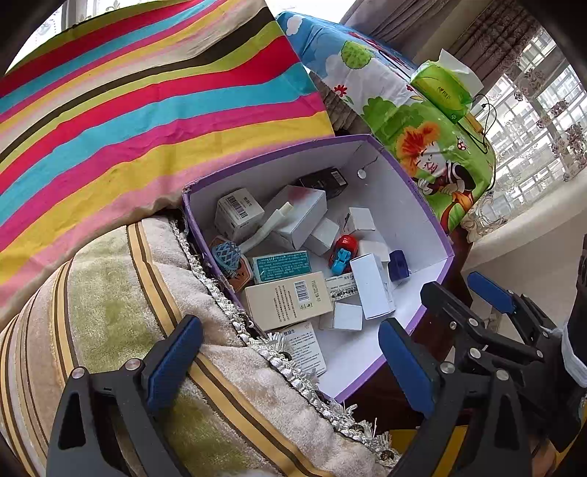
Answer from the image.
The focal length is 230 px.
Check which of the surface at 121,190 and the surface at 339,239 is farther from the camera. The surface at 339,239.
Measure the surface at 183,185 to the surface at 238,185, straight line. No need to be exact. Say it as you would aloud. Seven centimetres.
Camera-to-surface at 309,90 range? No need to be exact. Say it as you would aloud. Thirty centimetres.
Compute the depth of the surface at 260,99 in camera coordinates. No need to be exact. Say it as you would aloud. Twenty-eight centimetres.
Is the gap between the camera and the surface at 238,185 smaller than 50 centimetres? Yes.
